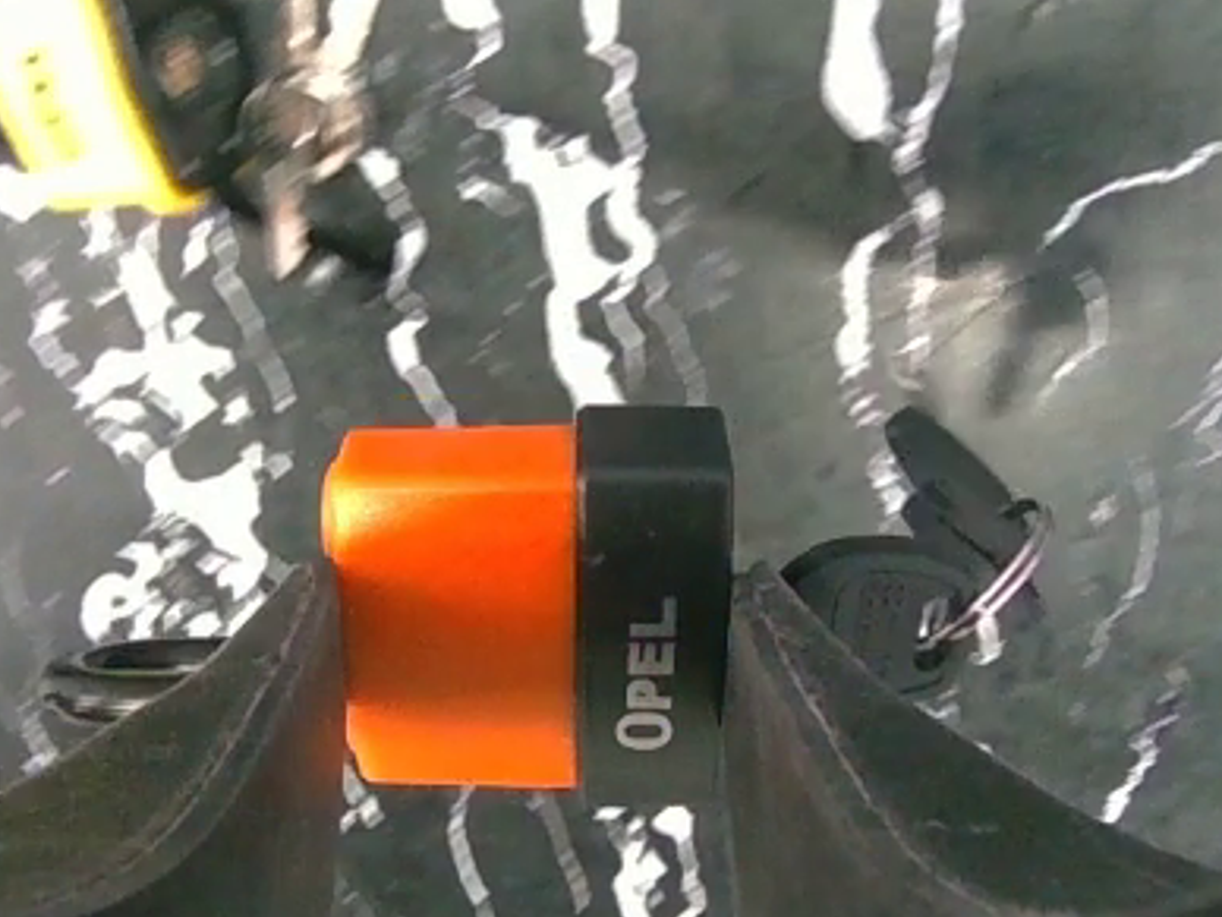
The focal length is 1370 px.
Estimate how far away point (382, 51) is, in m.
0.25
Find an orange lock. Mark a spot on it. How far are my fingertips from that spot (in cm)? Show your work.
Where the fingertips would meet: pixel (487, 576), depth: about 14.9 cm
Orange lock: pixel (524, 540), depth: about 13.9 cm
Ahead = object depth - fingertip depth = 13.9 - 14.9 = -1.0 cm
Right of the fingertips: about 0.4 cm
Down from the fingertips: about -0.5 cm
Distance = sqrt(ahead^2 + right^2 + down^2) = sqrt((-1.0)^2 + 0.4^2 + (-0.5)^2) = 1.2 cm
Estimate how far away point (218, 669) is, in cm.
11.0
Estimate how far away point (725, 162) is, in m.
0.23
